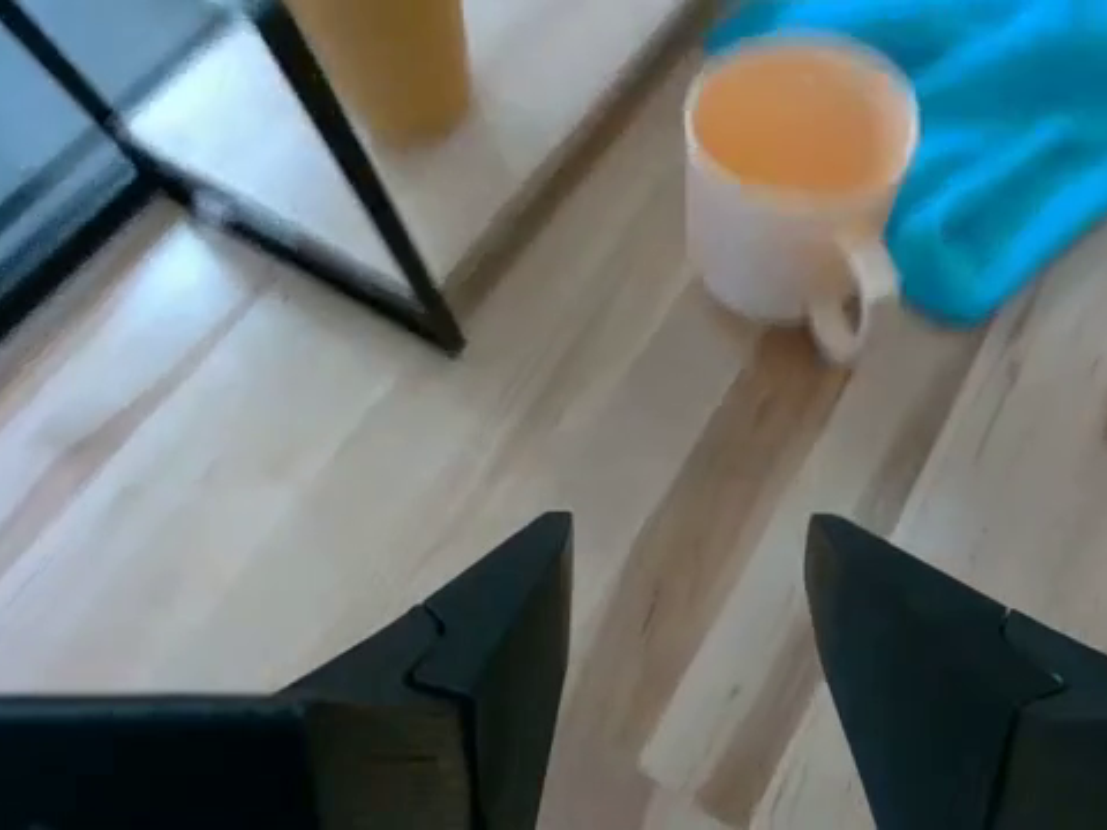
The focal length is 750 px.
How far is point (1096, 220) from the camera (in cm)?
35.3
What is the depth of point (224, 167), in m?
0.341
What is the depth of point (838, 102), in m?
0.304
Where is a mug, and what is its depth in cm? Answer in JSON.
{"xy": [801, 102], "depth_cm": 31.1}
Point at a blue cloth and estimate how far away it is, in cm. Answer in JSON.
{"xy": [1052, 79], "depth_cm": 36.4}
